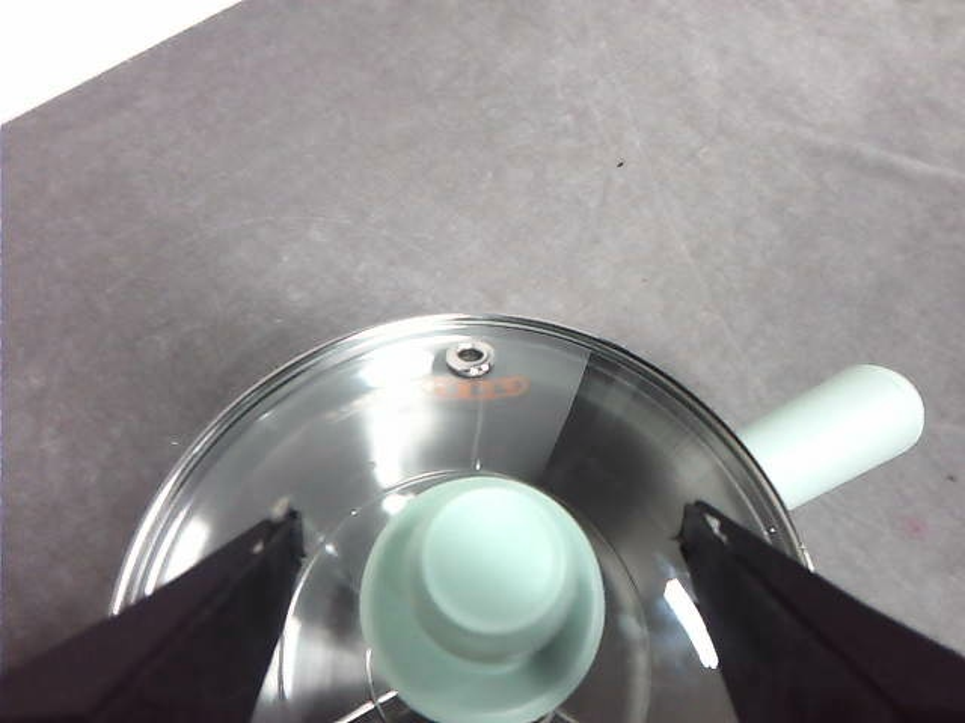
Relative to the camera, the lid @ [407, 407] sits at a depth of 18.8 centimetres.
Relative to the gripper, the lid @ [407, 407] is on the left.
